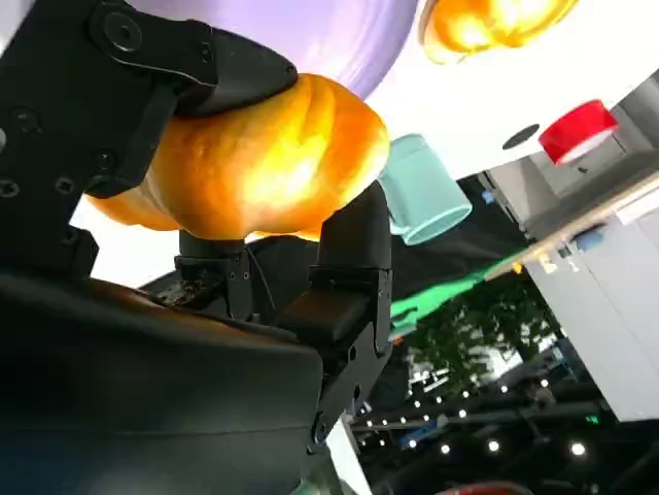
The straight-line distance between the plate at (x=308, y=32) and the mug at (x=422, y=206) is 0.21 m.
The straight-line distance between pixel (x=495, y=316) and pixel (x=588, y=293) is 1.95 m.
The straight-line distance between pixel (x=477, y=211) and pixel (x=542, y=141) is 0.45 m.
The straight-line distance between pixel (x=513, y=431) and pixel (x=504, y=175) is 3.44 m.
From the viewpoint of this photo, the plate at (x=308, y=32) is 0.23 m away.
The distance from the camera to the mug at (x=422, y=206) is 0.40 m.
